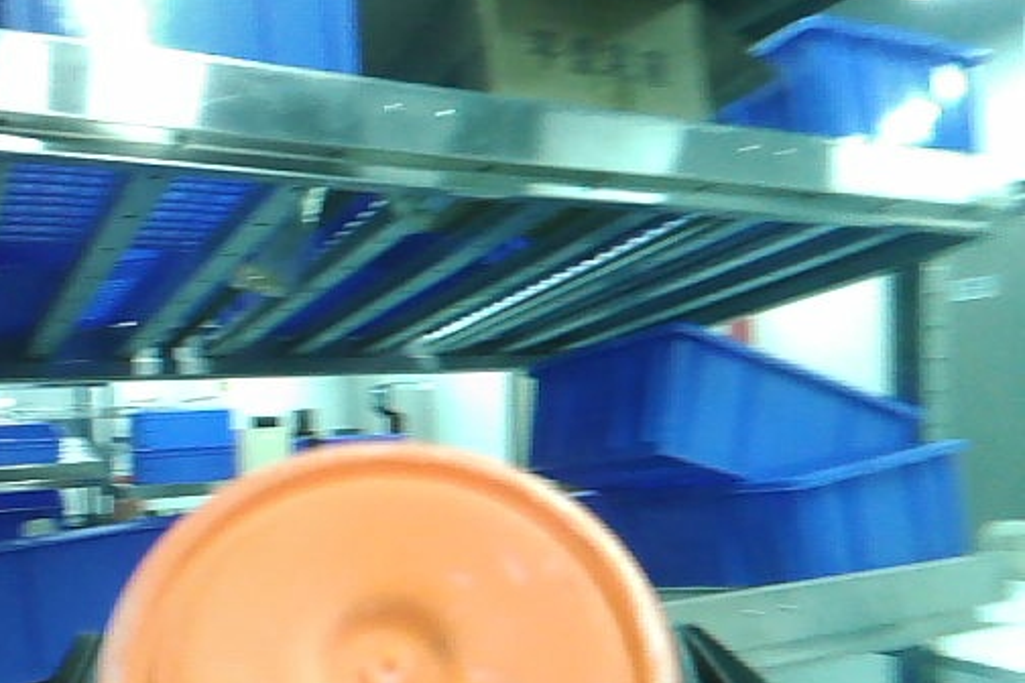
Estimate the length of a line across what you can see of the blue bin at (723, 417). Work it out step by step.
Actual size ≈ 18.9 cm
Opposite edges: (721, 336), (726, 478)
Size in pixels = √((726 − 721)² + (478 − 336)²) = 142 px
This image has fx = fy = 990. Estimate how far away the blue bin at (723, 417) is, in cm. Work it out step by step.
Depth = focal length × actual size ÷ size in pixels = 990 × 18.9 ÷ 142 = 131.8 cm
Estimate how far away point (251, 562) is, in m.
0.09
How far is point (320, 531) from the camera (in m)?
0.09
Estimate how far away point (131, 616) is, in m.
0.09
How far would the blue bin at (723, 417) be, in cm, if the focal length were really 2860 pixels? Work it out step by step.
Depth = focal length × actual size ÷ size in pixels = 2860 × 18.9 ÷ 142 = 380.7 cm
